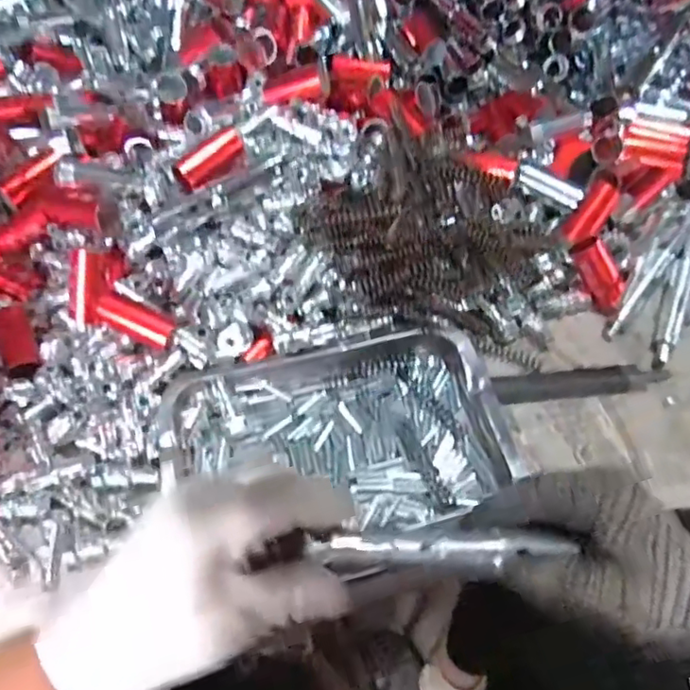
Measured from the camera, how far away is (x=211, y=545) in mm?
244

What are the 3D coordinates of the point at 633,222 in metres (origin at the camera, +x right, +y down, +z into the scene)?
(0.288, -0.122, 0.585)

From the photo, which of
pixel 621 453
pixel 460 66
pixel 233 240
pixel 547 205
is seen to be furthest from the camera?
pixel 460 66

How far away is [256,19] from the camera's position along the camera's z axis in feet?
2.425

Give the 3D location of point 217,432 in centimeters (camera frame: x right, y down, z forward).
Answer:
(-10.2, 7.0, 46.9)

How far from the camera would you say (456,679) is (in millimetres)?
814

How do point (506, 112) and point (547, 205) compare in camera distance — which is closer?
point (547, 205)

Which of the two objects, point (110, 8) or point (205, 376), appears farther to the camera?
point (110, 8)

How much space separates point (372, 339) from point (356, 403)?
0.191ft

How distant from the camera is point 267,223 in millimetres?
513

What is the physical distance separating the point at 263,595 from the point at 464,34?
695 millimetres

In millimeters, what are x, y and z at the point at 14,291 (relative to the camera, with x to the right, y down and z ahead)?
(-291, -47, 518)

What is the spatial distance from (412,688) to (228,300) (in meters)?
0.710

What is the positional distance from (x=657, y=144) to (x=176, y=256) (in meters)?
0.528

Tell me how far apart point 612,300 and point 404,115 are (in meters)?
0.250

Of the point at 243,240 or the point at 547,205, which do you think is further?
the point at 547,205

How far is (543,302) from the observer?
529mm

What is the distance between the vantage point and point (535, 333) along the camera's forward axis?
1.681 ft

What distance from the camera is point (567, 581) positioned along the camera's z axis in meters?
0.254

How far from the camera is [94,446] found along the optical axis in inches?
18.28

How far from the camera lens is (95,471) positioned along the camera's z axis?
0.456 metres

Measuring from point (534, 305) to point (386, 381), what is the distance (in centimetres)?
15.1

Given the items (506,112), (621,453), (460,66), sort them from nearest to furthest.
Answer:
(621,453) → (506,112) → (460,66)
